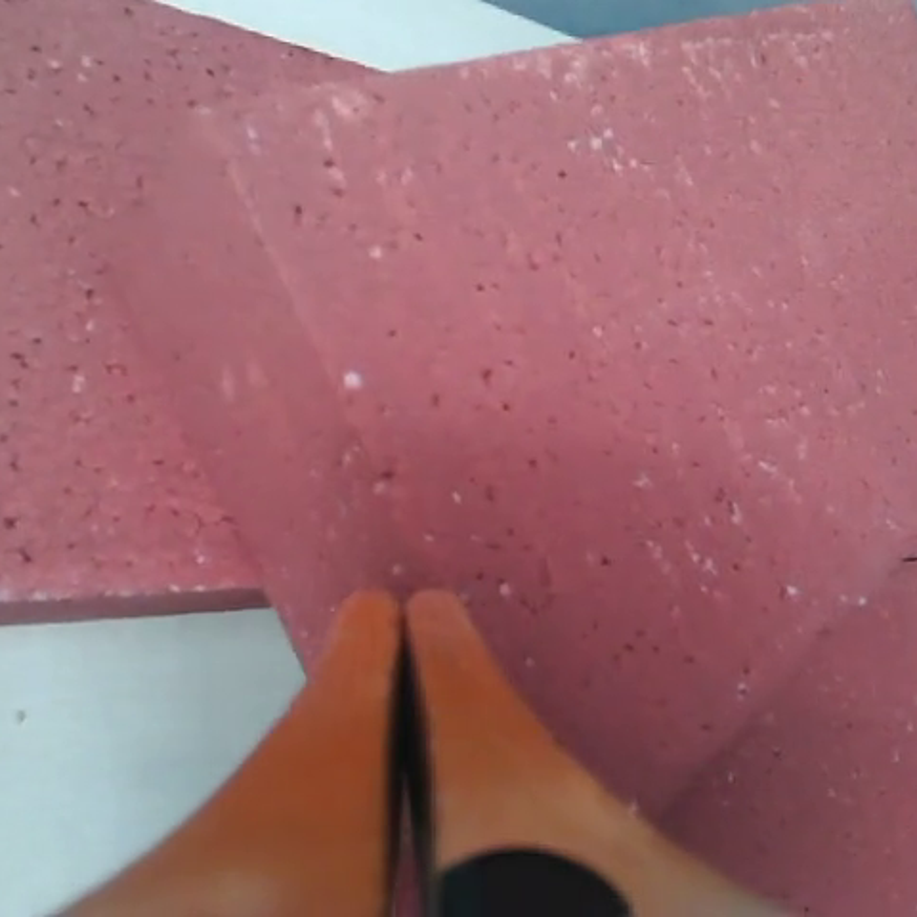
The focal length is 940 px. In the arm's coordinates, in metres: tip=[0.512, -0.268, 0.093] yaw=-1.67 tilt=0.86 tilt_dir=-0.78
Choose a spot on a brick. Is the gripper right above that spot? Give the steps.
Brick: pixel (610, 335)
Where the gripper would land: (118, 669)
Offset right in the image: about 0.046 m
Offset up in the image: about 0.056 m
Image right, in the arm's axes = (cos(yaw), sin(yaw)) = (cos(-1.67), sin(-1.67)) = (-0.099, -0.995)
Image up, in the arm's axes = (-sin(yaw), cos(yaw)) = (0.995, -0.099)
Move = offset right * image right + offset up * image up = 0.046 * (-0.099, -0.995) + 0.056 * (0.995, -0.099) = (0.051, -0.051) m
New position = tip + move = (0.512, -0.268) + (0.051, -0.051) = (0.563, -0.319) m
Distance to move = sqrt(0.051^2 + (-0.051)^2) = 0.072 m
Lined up (within 0.02 m)? 0.072 >= 0.02, so no
